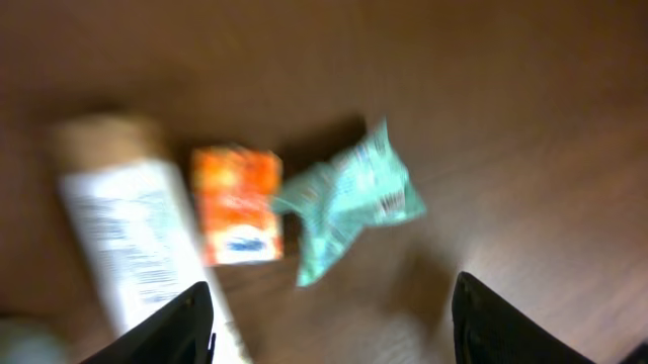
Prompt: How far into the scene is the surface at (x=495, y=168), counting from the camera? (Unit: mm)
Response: Looks like 327 mm.

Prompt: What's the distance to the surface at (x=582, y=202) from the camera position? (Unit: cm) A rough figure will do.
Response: About 38 cm.

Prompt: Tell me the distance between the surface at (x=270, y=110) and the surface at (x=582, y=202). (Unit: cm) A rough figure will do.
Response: About 37 cm, straight-line.

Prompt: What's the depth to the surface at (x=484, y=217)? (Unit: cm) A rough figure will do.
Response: Close to 32 cm.

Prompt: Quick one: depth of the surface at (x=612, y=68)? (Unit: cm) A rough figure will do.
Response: Close to 39 cm.

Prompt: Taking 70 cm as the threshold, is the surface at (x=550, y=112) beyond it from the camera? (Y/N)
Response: N

